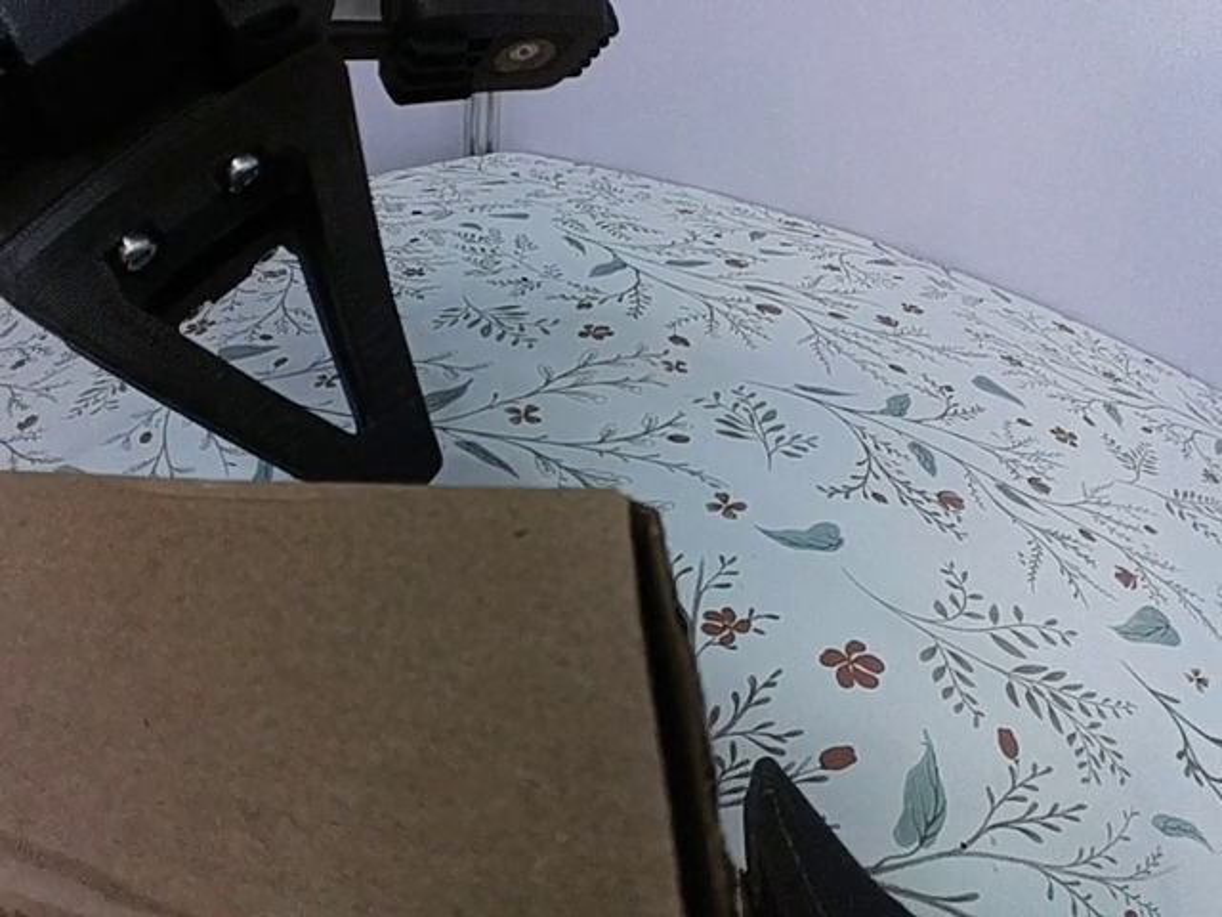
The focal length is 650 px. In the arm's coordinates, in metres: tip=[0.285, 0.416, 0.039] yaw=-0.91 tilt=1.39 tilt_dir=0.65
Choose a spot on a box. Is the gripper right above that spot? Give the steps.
Box: pixel (291, 698)
Going straight down, the gripper lands at: (609, 860)
Error right in the picture ~ -0.039 m
Error up in the picture ~ -0.010 m, after correcting for the viewing angle (in raw pixels, the point is above the landing spot)
Picture right, in the arm's axes = (cos(yaw), sin(yaw)) = (cos(-0.91), sin(-0.91)) = (0.614, -0.790)
Picture up, in the arm's axes = (-sin(yaw), cos(yaw)) = (0.790, 0.614)
Move = error right * picture right + error up * picture up = -0.039 * (0.614, -0.790) + (-0.010) * (0.790, 0.614) = (-0.032, 0.025) m
Goal = tip + move = (0.285, 0.416) + (-0.032, 0.025) = (0.253, 0.441) m
Length of the move = sqrt((-0.032)**2 + 0.025**2) = 0.041 m
Lined up (within 0.02 m)? 0.041 >= 0.02, so no
